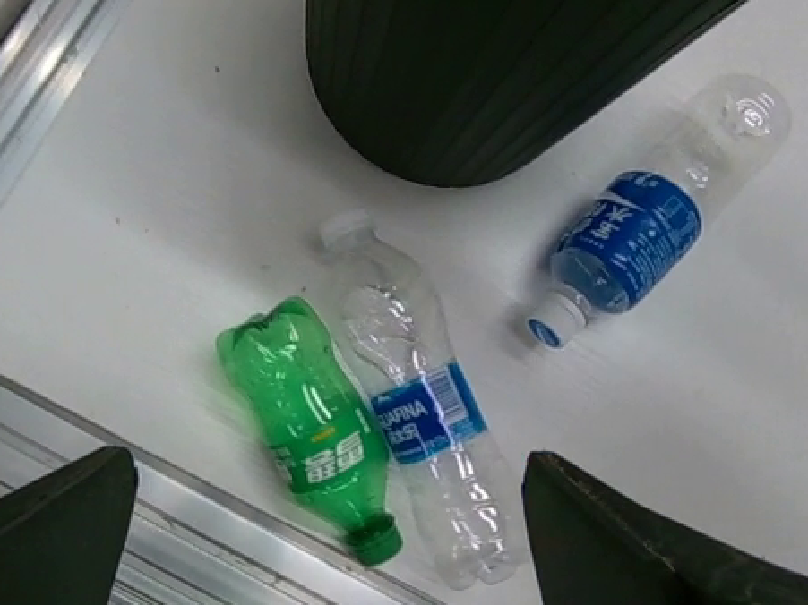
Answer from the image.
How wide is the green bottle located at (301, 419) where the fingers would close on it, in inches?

2.4 in

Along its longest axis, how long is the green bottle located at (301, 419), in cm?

15.9 cm

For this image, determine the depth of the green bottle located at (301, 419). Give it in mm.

380 mm

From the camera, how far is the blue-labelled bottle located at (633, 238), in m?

0.414 m

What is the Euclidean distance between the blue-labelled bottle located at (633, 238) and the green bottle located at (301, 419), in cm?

22.3 cm

